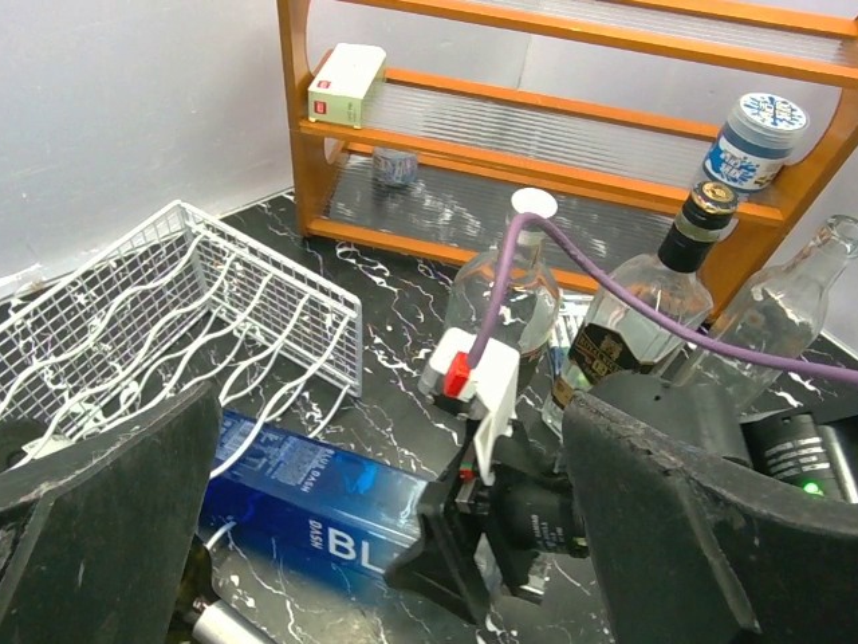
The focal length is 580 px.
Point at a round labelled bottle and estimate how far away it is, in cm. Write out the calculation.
Location: (767, 121)
Opposite edges: (724, 124), (785, 160)
Span in the image = √((785 − 724)² + (160 − 124)²) = 71 px
Physical span ≈ 6.3 cm
Depth = focal length × physical span / span in the image = 580 × 6.3 / 71 = 51.5 cm
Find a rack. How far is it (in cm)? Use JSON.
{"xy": [609, 154], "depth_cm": 59.3}
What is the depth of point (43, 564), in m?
0.076
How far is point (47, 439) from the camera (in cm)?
44.9
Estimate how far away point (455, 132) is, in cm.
61.0
